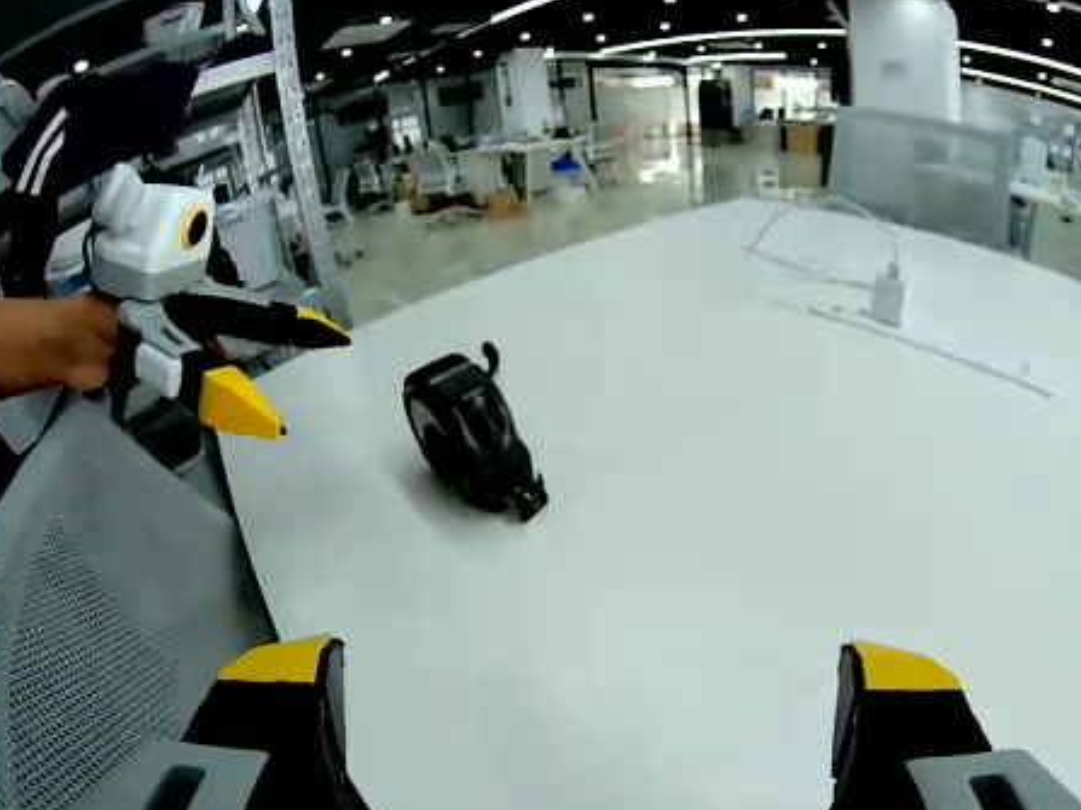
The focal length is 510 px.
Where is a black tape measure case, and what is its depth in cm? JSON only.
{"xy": [453, 405], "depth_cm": 29.8}
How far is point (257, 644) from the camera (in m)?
0.241
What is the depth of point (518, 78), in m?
4.722
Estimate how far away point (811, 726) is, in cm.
17.6
